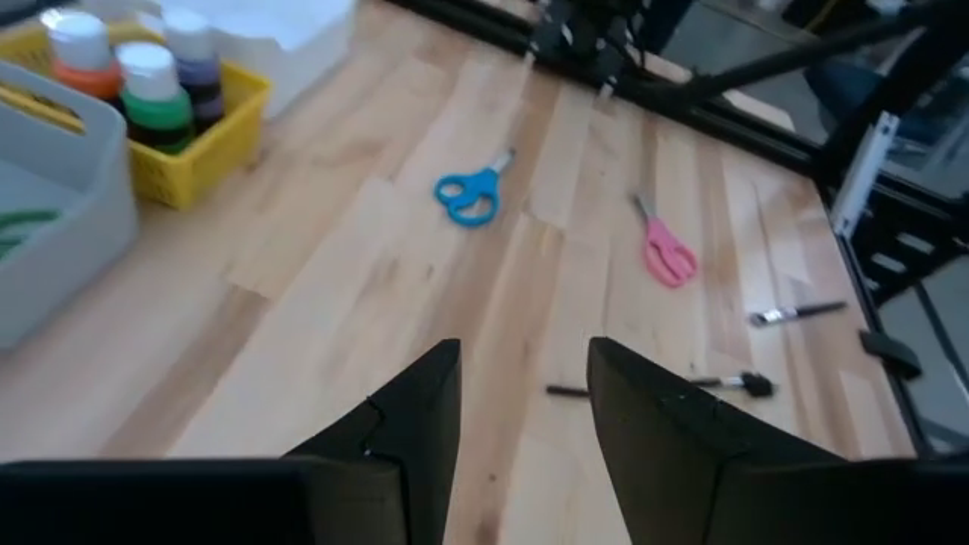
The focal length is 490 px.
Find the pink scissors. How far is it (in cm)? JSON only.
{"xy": [671, 259], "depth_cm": 45.5}
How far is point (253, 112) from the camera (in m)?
0.35
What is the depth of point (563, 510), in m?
0.28
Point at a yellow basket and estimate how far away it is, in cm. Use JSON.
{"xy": [176, 179], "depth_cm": 30.7}
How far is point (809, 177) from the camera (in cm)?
65.4
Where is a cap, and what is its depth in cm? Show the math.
Position in the image: (146, 61)
Endpoints: (142, 42), (154, 100)
Size in the image = √((154 − 142)² + (100 − 42)²) = 59 px
Real size ≈ 3.2 cm
Distance = focal length × real size / size in the image = 490 × 3.2 / 59 = 26.6 cm
